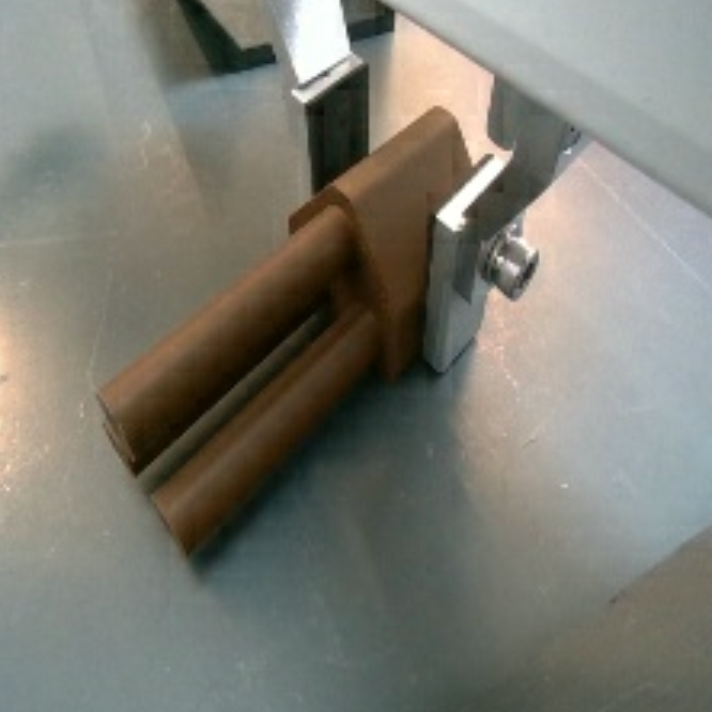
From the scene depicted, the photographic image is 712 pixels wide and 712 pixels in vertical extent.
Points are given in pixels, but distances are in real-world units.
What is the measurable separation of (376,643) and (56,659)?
0.210 ft

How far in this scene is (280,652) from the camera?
10.0cm

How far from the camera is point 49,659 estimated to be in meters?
0.099

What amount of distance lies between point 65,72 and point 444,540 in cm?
21.5

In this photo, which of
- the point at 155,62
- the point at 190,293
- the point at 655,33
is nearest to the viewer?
the point at 655,33

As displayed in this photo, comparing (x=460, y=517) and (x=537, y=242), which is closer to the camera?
(x=460, y=517)

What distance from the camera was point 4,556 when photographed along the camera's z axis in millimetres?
109

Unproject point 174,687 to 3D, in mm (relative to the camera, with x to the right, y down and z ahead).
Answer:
(-35, 49, 96)

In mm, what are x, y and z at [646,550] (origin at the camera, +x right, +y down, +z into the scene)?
(67, 33, 112)

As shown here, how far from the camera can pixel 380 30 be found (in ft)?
0.788

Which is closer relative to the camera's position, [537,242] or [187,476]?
[187,476]

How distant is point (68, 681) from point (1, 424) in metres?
0.056

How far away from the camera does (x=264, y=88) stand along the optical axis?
21.2 cm

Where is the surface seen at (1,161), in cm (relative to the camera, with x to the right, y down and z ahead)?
(-12.8, -5.3, 18.3)

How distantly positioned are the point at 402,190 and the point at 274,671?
87mm

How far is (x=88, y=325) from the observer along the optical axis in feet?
0.472

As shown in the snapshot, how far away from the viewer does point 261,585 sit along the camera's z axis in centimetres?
10.7

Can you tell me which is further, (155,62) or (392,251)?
(155,62)

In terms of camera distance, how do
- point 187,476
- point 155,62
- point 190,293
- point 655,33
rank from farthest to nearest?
point 155,62 > point 190,293 > point 187,476 > point 655,33

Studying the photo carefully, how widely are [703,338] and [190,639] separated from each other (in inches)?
5.97

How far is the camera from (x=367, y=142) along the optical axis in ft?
0.492

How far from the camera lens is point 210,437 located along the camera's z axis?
12.4cm

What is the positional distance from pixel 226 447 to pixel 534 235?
11.5cm
